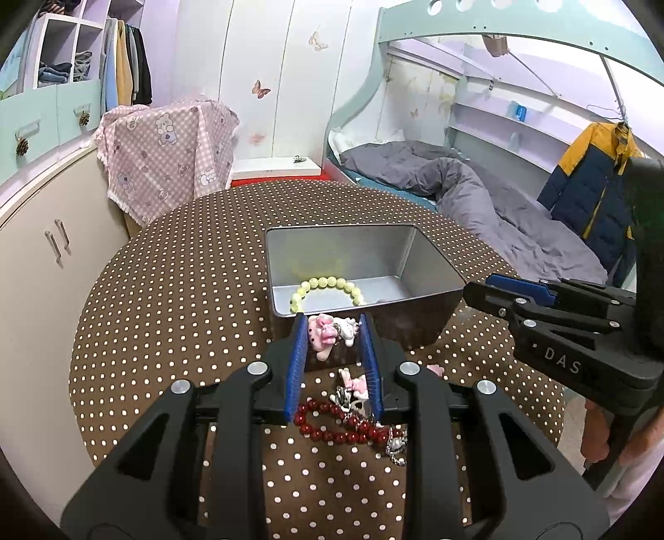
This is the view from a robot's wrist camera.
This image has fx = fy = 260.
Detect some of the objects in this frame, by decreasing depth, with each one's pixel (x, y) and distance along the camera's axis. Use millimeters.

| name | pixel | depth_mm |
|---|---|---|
| white pillow | [339, 142] | 1618 |
| small blue box | [520, 114] | 1222 |
| gray blanket | [537, 246] | 810 |
| pink checkered cloth | [156, 161] | 796 |
| gray rectangular box | [410, 290] | 250 |
| pale yellow bead bracelet | [349, 287] | 242 |
| dark red bead bracelet | [360, 430] | 133 |

